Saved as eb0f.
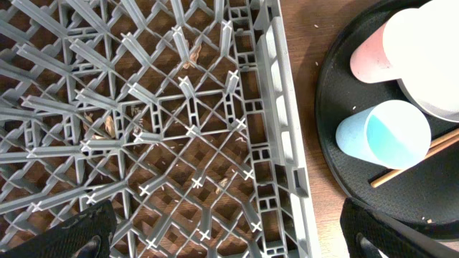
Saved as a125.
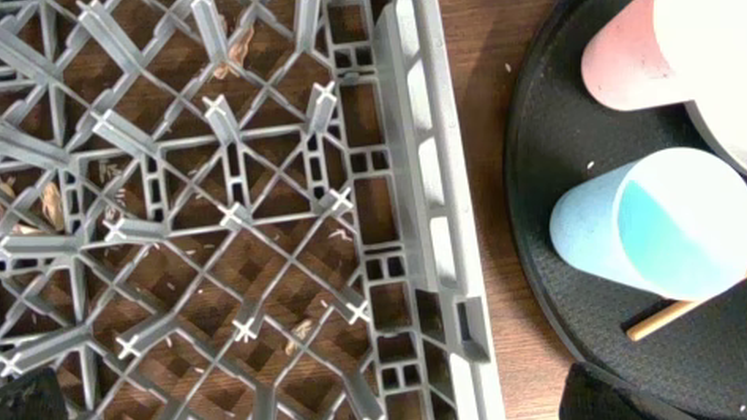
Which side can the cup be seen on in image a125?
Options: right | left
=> right
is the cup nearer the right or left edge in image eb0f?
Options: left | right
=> right
